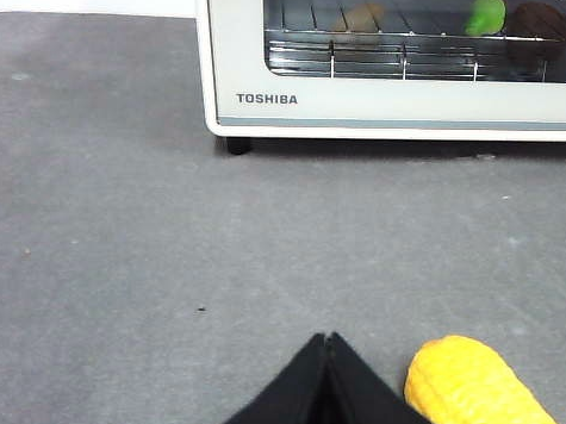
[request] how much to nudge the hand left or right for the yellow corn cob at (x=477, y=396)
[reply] Right: 6cm.
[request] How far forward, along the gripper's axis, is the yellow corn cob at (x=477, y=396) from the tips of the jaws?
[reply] 7cm.
